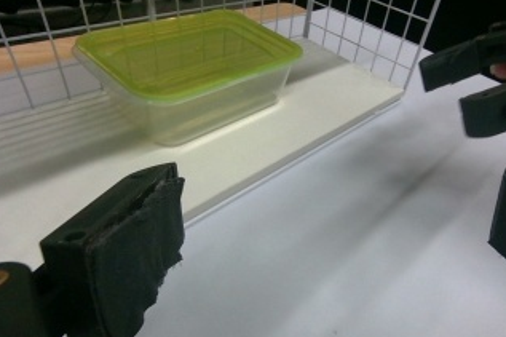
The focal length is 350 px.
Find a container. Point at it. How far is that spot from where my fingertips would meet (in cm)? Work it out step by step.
Where the fingertips would meet: pixel (334, 192), depth ≈ 11.4 cm
Container: pixel (187, 66), depth ≈ 32.1 cm
Ahead = object depth − fingertip depth = 32.1 − 11.4 = 20.7 cm
Right of the fingertips ≈ -11.9 cm
Down from the fingertips ≈ -10.4 cm
Straight-line distance = √(ahead² + right² + down²) = √(20.7² + (-11.9)² + (-10.4)²) = 26.0 cm
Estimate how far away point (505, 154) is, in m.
0.35
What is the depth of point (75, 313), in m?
0.06
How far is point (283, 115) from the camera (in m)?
0.31
